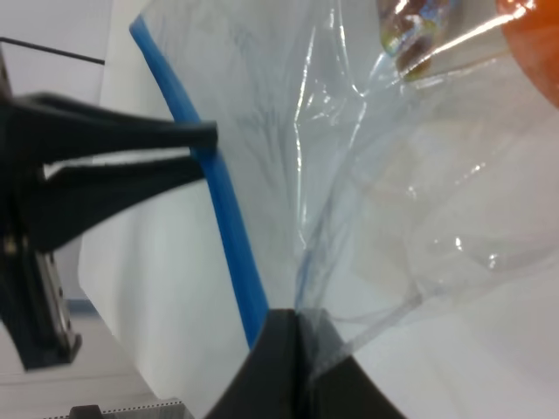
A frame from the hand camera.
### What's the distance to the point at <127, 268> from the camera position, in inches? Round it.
24

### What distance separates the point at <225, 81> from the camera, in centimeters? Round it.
45

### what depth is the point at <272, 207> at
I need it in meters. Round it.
0.37

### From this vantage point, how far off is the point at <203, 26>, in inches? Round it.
19

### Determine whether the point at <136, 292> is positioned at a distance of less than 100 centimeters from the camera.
Yes.

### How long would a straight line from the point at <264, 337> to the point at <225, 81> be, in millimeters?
374

